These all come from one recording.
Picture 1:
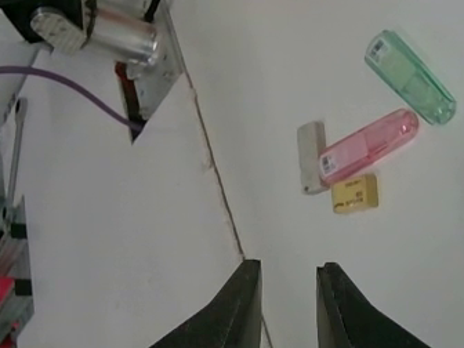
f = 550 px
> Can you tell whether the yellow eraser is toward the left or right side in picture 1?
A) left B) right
B)
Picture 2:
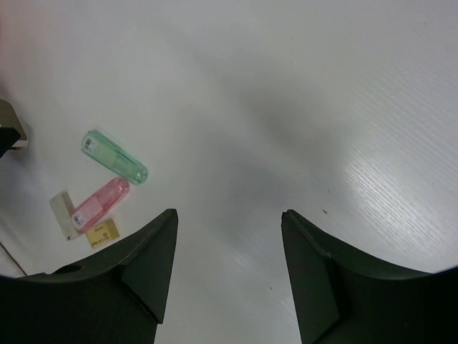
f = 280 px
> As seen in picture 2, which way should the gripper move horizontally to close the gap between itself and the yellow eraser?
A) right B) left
B)
